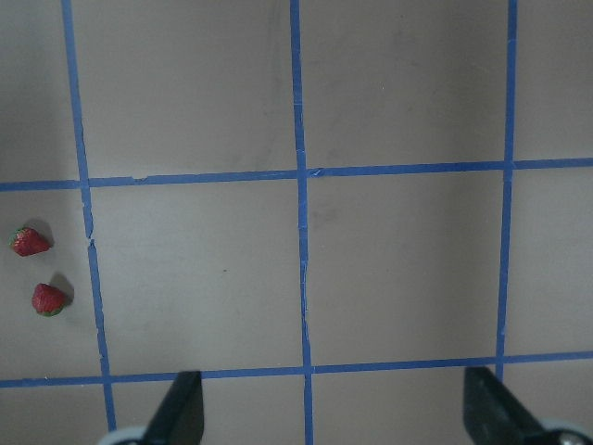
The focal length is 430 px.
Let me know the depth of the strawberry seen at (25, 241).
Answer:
around 468 millimeters
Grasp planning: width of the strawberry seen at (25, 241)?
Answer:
around 32 millimeters
